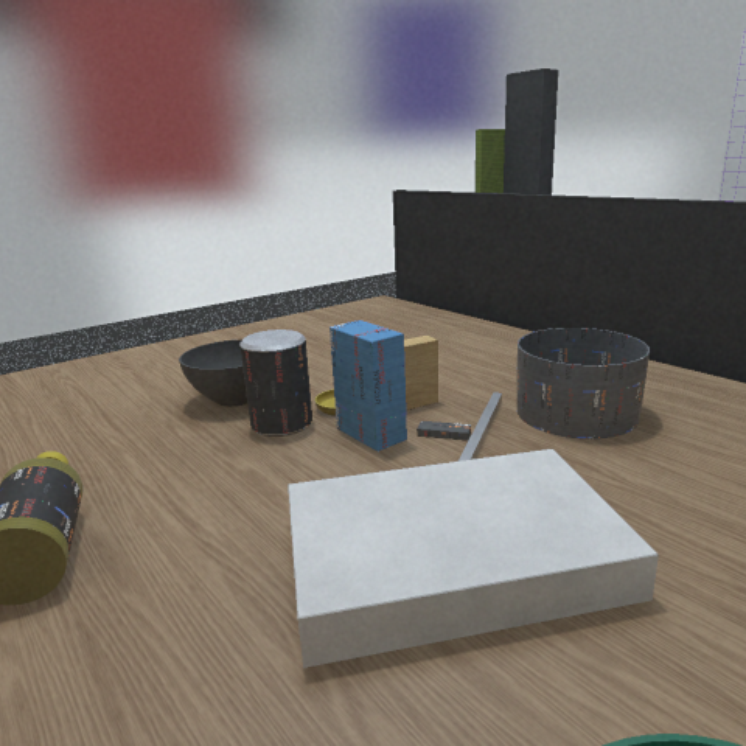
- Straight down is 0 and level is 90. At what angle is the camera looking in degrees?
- 70°
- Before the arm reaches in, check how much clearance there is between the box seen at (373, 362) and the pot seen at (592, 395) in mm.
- 143 millimeters
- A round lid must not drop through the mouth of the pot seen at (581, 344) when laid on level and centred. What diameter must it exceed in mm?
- 145 millimeters
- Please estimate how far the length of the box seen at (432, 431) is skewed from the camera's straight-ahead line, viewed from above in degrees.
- 72°
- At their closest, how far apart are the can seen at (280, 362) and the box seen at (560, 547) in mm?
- 177 millimeters
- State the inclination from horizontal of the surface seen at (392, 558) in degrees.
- 0°
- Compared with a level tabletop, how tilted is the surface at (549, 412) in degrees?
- 88°
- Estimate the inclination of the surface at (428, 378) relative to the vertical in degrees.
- 0°
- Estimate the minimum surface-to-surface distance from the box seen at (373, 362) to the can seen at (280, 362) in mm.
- 33 millimeters
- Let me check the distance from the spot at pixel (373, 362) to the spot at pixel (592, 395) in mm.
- 239 millimeters
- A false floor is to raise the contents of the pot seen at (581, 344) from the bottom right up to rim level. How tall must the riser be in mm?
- 85 millimeters
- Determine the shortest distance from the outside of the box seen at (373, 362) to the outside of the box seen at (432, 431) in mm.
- 14 millimeters
